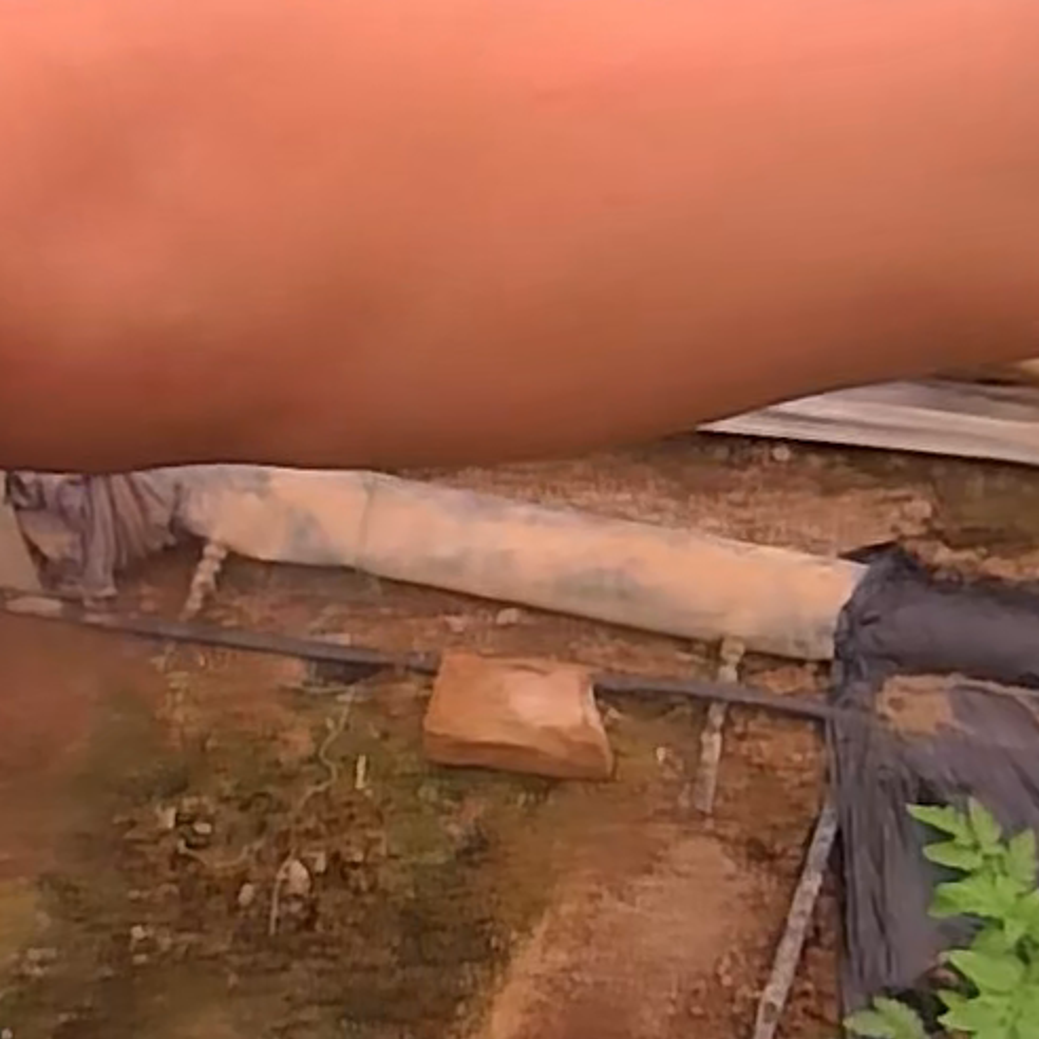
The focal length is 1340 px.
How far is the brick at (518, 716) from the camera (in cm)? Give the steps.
Edge pixels: (422, 725), (612, 749)
Actual size ≈ 20.2 cm
Size in the image = √((612 − 422)² + (749 − 725)²) = 192 px
Distance from the camera = focal length × actual size ÷ size in the image = 1340 × 20.2 ÷ 192 = 141.0 cm
